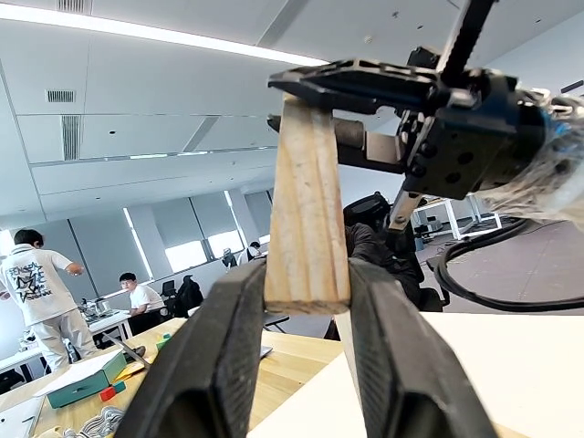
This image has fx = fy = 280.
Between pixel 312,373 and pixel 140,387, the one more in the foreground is pixel 140,387.
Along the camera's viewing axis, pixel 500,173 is 184 millimeters out.
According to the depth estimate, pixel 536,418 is 327 millimeters from the camera.
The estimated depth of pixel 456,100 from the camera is 152 millimeters.
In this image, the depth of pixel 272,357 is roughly 724 millimeters.
